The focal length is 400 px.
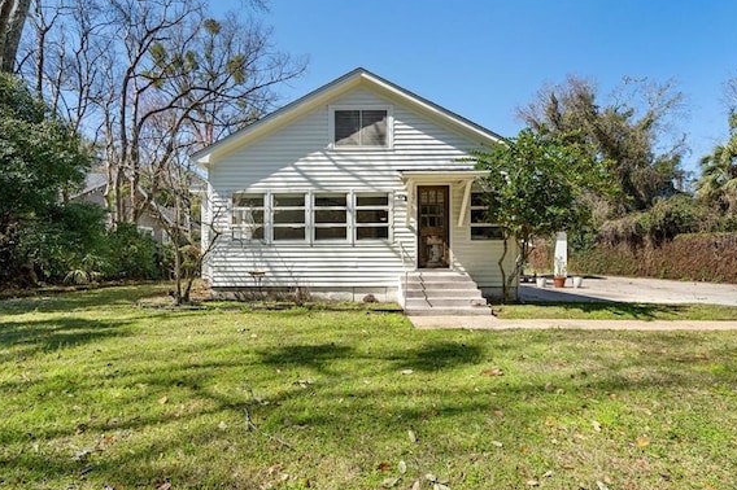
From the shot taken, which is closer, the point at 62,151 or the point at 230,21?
the point at 62,151

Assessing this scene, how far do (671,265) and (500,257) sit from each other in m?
12.5

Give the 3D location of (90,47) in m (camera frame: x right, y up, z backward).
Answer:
(-14.13, 10.02, -20.29)

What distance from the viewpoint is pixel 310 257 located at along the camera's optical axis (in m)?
10.3

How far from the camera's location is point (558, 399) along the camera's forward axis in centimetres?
373

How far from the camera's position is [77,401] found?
3522 millimetres

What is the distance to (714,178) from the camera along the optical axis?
17557 millimetres

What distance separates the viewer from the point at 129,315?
762 cm

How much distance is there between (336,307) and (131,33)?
1930cm

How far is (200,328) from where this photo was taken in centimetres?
655

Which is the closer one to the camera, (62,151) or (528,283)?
(62,151)

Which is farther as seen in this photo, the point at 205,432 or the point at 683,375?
the point at 683,375

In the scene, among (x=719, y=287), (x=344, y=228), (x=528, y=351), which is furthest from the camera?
(x=719, y=287)

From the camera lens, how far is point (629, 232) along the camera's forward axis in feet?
64.7

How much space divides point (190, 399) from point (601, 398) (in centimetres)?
384

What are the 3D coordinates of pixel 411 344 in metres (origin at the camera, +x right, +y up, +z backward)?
(0.62, -1.43, -5.71)

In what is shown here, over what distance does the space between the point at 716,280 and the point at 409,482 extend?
19.3 m

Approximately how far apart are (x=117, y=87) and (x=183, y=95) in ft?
14.9

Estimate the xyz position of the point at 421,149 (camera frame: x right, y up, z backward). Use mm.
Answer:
(1354, 2468, -10528)

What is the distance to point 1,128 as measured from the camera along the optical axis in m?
9.91

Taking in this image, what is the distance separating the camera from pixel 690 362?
16.3ft

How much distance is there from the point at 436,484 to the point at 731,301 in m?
12.2

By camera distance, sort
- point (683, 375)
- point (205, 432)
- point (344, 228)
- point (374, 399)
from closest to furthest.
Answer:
point (205, 432)
point (374, 399)
point (683, 375)
point (344, 228)
